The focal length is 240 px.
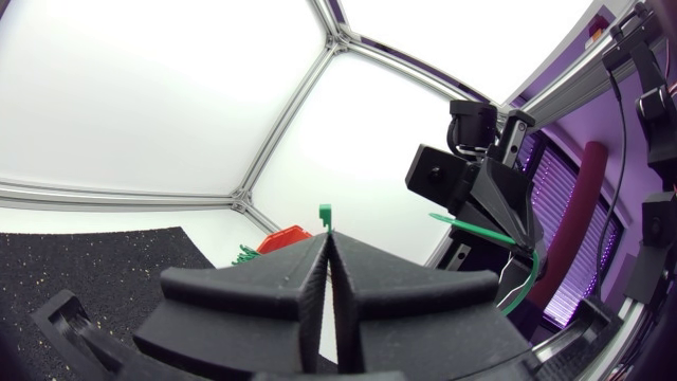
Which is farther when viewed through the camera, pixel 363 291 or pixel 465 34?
pixel 465 34

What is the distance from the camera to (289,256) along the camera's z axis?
0.068 metres

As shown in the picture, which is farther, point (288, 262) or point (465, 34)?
point (465, 34)

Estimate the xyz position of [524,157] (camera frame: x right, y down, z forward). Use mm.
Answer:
(2151, -171, 1992)

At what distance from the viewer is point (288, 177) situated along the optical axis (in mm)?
876

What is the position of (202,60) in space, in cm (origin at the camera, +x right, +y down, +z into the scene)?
(-30.0, -26.6, 47.1)

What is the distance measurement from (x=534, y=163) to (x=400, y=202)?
2248 millimetres

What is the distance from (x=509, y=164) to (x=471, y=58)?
1.781 ft

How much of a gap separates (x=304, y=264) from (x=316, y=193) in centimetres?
78.0

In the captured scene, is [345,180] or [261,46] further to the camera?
[345,180]

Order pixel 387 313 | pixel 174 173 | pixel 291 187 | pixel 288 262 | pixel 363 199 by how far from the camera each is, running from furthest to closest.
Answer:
1. pixel 291 187
2. pixel 363 199
3. pixel 174 173
4. pixel 288 262
5. pixel 387 313

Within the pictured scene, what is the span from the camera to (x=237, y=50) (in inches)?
21.28

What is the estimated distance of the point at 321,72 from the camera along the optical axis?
2.853 feet

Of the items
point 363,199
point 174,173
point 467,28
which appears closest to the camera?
point 467,28

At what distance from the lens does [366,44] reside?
0.815 m

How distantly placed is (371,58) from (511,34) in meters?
0.559

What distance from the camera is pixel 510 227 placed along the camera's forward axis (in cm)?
10.0

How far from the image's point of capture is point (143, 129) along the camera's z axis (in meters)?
0.424

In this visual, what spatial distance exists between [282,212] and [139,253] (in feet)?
1.854

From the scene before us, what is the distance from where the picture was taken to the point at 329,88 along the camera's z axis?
0.867 m

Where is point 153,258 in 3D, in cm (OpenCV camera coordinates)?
(-34.6, 17.1, 36.1)

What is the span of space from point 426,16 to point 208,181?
0.816 meters

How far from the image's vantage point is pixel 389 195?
0.773 metres
